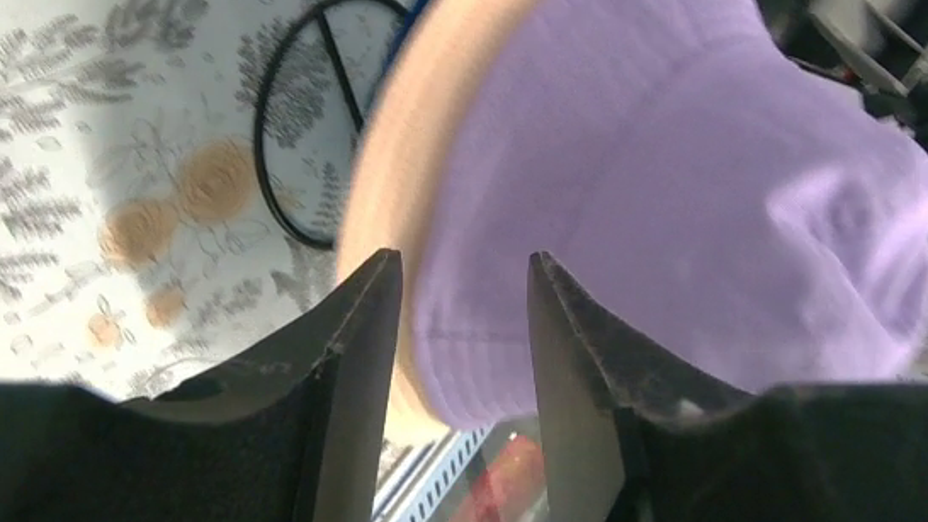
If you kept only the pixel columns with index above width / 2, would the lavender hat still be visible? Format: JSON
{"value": "yes"}
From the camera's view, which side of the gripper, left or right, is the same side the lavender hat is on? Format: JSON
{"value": "right"}
